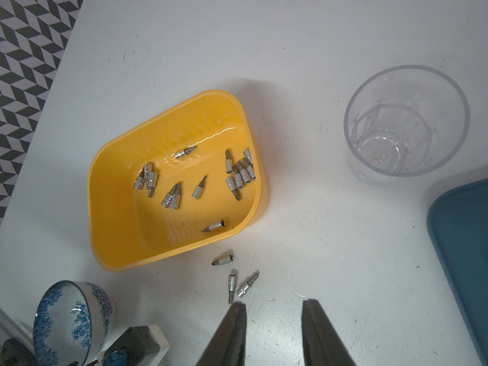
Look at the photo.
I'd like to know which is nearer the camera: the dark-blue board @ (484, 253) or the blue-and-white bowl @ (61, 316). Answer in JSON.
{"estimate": "dark-blue board"}
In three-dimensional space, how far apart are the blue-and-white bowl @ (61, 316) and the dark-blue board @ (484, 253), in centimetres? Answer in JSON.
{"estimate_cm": 53.2}
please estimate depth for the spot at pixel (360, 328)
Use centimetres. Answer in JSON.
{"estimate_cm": 20.8}
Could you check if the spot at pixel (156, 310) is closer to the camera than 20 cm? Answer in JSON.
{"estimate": false}
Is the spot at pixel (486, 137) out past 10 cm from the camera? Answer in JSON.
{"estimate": true}
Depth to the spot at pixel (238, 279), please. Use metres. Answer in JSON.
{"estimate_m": 0.261}
